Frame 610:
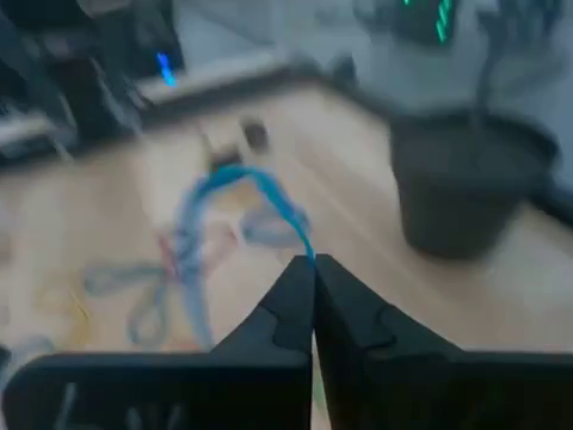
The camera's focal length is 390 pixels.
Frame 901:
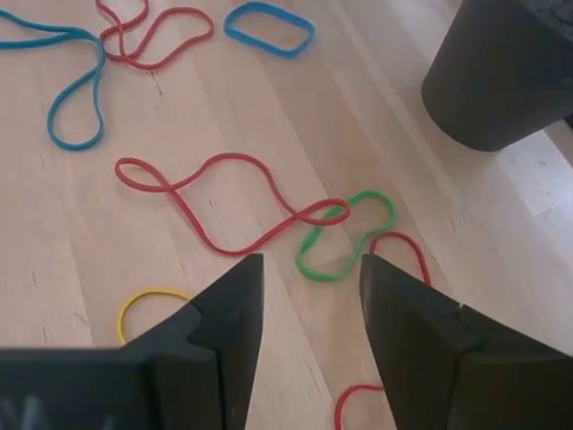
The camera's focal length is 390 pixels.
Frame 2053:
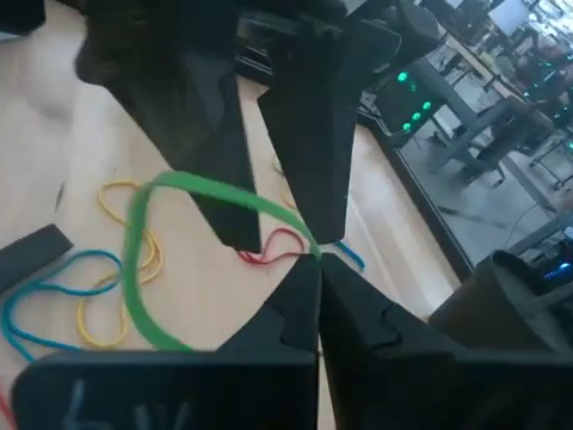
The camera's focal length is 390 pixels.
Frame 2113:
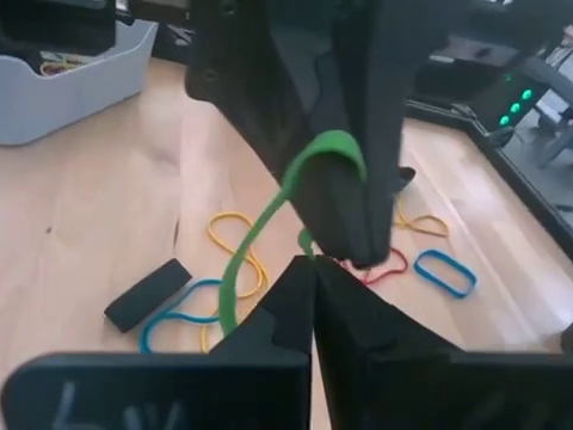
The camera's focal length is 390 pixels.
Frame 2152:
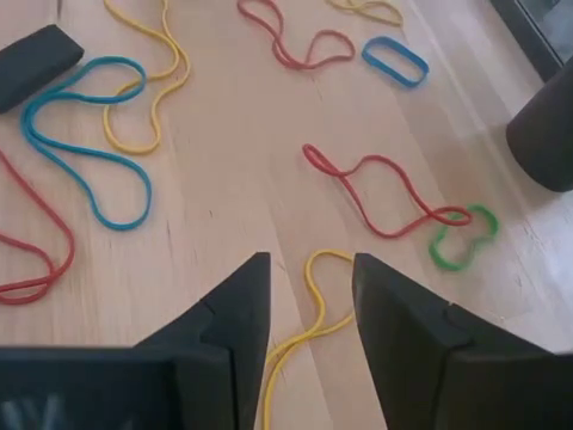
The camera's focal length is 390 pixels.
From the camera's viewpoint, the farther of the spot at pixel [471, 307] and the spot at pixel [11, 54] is the spot at pixel [471, 307].
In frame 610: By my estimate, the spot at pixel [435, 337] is 6.5cm from the camera.
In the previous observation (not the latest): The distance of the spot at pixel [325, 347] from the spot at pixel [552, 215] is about 55.7cm.
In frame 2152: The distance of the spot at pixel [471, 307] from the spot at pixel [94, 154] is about 23.8cm.
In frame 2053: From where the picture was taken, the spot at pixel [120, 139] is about 33.7cm away.
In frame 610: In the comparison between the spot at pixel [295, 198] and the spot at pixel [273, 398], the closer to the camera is the spot at pixel [273, 398].
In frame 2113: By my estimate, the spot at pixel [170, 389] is 3.3cm from the camera.
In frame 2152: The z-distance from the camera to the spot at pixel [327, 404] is 18.4cm.
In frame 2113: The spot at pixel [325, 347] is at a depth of 8.7cm.
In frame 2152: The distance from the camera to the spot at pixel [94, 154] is 19.2cm.
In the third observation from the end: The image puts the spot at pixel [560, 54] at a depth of 336.1cm.
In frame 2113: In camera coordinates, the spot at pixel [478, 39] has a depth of 14.0cm.
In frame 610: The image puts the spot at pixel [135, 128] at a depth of 58.1cm.
